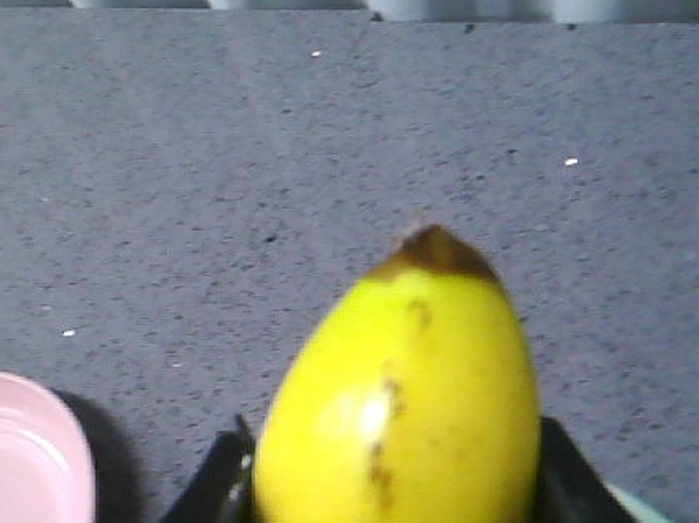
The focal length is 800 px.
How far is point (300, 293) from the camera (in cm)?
41.1
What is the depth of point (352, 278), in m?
0.408
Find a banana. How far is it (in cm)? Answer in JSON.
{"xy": [398, 454], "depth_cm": 8.3}
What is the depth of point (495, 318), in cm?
9.5
